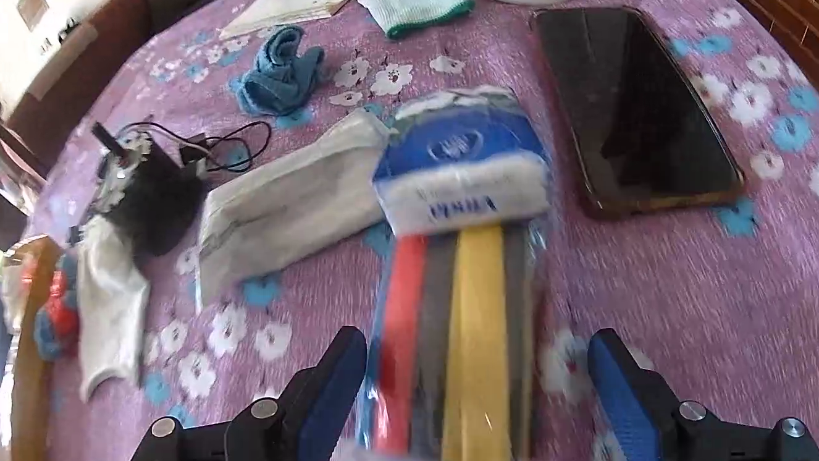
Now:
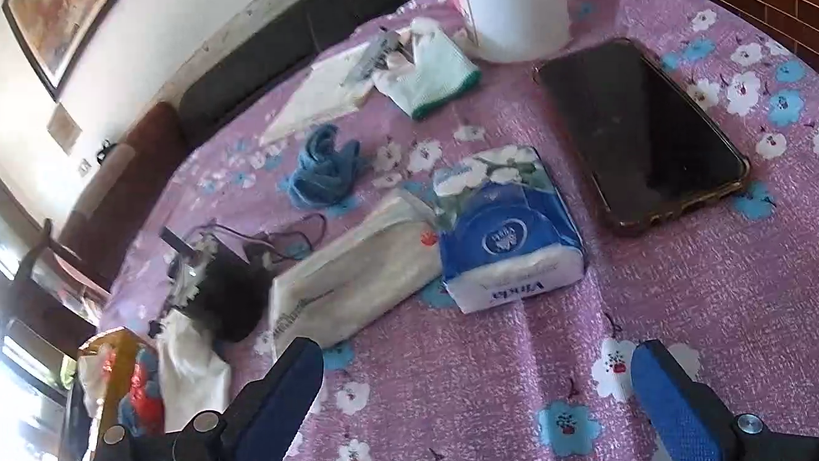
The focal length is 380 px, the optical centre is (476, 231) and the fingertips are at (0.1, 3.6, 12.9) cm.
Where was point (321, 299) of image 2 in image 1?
[256, 222]
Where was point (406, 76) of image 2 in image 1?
out of view
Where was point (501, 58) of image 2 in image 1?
out of view
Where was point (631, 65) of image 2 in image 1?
[638, 38]
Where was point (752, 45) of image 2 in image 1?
[771, 59]
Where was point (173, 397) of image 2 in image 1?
[89, 308]
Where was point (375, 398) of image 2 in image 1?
[296, 345]
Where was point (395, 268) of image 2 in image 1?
[341, 200]
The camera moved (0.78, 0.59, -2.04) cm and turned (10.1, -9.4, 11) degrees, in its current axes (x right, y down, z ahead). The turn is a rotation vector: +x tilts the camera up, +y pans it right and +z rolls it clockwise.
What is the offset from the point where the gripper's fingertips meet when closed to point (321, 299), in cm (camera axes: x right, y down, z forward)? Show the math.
Match in image 1: (256, 222)
Lens distortion: large, but it mostly cancels out here
With the camera's turn undone = (256, 222) rotated by (-10.1, 9.4, -11) degrees = (337, 322)
Disparity in y = 322 - 299 = 23 px
Pixels from centre = 322 - 231 = 91 px
Depth = (focal length × move down - pixels from centre × move ahead) / disparity = (380 × 0.59 - 91 × (-2.04)) / 23 = (224.2 - (-185.64)) / 23 = 409.84 / 23 = 17.8 cm
Right of the camera ≈ -7.8 cm
Down from the camera ≈ 3.4 cm
From the fingertips = (right, down, depth) - fingertips = (-7.8, 3.4, 17.8) - (0.1, 3.6, 12.9) = (-7.9, -0.2, 4.9) cm
Between the fingers? no
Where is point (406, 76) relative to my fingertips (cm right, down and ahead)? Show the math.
Match in image 1: out of view, so can't triangulate
Estimated depth ≈ 29.3 cm
Right of the camera ≈ -5.8 cm
Down from the camera ≈ -12.8 cm
From the fingertips = (right, down, depth) - fingertips = (-5.8, -12.8, 29.3) - (0.1, 3.6, 12.9) = (-5.9, -16.4, 16.4) cm
Between the fingers? no
